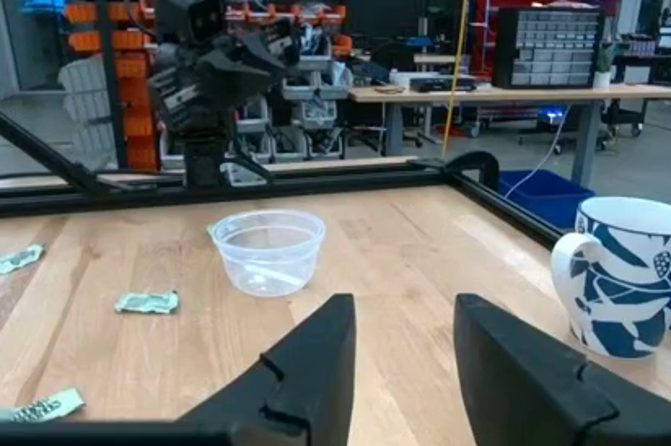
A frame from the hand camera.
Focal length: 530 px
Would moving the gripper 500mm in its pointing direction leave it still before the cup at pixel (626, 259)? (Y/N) N
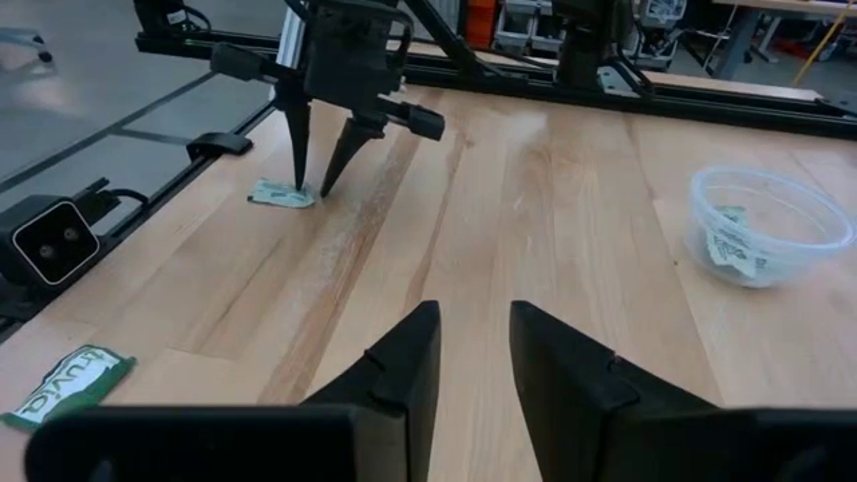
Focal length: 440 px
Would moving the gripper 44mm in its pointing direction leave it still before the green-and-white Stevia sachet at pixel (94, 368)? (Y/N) Y
